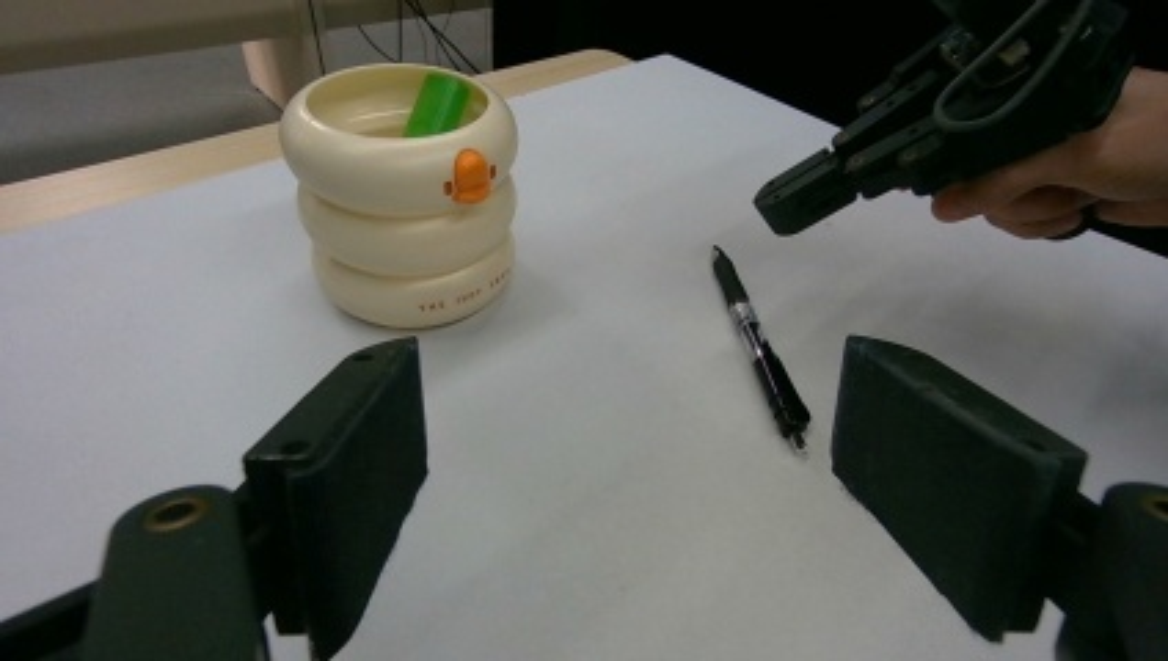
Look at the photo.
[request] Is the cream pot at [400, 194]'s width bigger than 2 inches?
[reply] yes
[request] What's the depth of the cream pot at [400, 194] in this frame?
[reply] The cream pot at [400, 194] sits about 238 millimetres away.
